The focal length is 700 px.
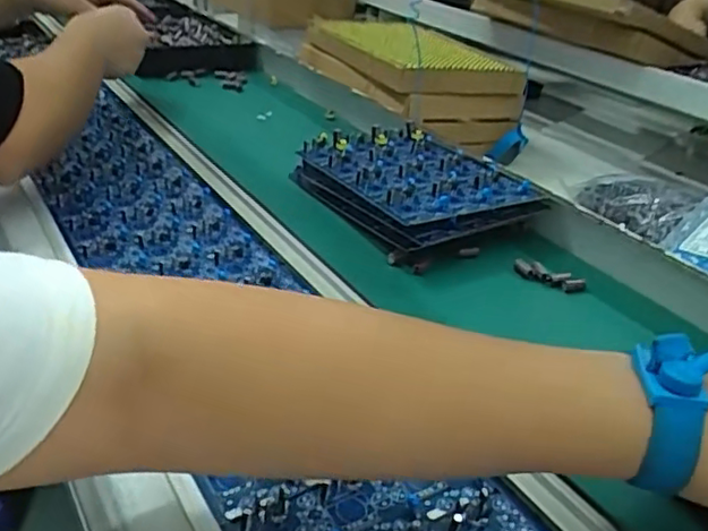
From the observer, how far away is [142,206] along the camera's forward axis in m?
0.610

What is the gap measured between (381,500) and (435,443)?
9.5 centimetres

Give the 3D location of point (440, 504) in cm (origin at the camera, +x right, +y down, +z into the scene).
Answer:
(4.4, 12.1, 34.8)

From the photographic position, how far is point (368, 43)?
42.86 inches

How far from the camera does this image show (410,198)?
0.542 metres

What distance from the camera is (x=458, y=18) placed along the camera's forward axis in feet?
3.968

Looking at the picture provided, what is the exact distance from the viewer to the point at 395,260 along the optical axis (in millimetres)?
538

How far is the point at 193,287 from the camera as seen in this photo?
0.282 meters

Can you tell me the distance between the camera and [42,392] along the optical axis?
0.743ft

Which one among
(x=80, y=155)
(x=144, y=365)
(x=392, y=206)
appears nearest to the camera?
(x=144, y=365)

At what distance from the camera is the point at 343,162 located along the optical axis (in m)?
0.620

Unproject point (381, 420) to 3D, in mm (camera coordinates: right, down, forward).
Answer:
(11, 60, 267)

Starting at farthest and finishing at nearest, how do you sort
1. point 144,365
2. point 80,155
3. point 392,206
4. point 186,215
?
point 80,155, point 186,215, point 392,206, point 144,365

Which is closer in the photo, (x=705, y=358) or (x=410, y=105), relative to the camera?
(x=705, y=358)

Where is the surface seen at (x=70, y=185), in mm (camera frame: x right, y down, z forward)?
(-257, -73, 642)

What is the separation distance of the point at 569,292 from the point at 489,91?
551mm

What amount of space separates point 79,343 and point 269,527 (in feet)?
0.484

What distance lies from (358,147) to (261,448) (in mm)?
419

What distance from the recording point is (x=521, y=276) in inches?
20.83

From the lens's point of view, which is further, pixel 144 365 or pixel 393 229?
pixel 393 229

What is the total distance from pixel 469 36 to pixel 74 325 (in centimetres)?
111.0

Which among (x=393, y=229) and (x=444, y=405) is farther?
(x=393, y=229)

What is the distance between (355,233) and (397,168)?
0.071m
